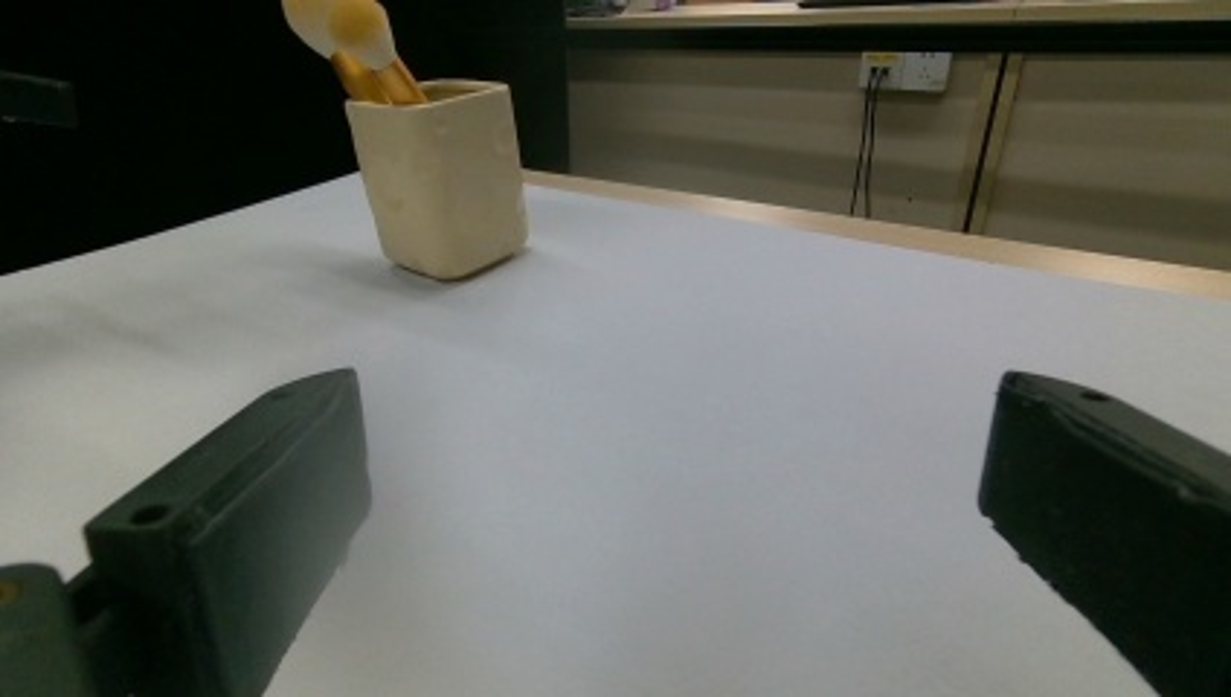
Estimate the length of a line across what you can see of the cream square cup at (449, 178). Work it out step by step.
True size ≈ 9.5 cm
Edge pixels: (369, 197), (518, 162)
Size in pixels = √((518 − 369)² + (197 − 162)²) = 153 px
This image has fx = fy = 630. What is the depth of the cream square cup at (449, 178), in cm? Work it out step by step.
Depth = focal length × true size / size in pixels = 630 × 9.5 / 153 = 39.1 cm
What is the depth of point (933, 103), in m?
1.288
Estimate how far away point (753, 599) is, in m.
0.186
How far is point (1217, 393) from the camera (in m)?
0.254
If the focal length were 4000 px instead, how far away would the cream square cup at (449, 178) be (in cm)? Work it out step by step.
Depth = focal length × true size / size in pixels = 4000 × 9.5 / 153 = 248.4 cm
